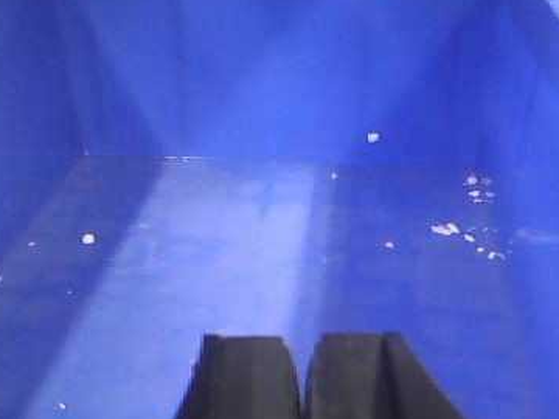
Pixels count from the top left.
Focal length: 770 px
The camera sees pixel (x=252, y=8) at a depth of 53.5 centimeters.
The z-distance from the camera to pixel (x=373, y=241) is 49.1 centimeters.
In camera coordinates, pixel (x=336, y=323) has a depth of 42.3 centimeters.
